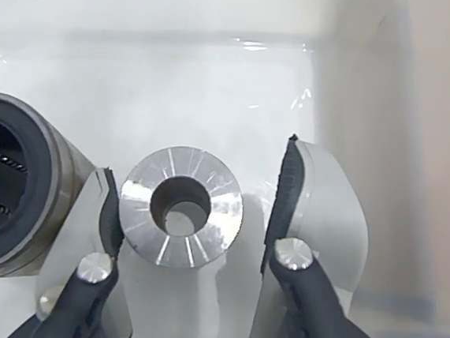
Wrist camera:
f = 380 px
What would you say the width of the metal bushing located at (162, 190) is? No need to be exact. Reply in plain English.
Maybe 37 millimetres.
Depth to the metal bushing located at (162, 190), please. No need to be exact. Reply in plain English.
Estimated at 122 millimetres.
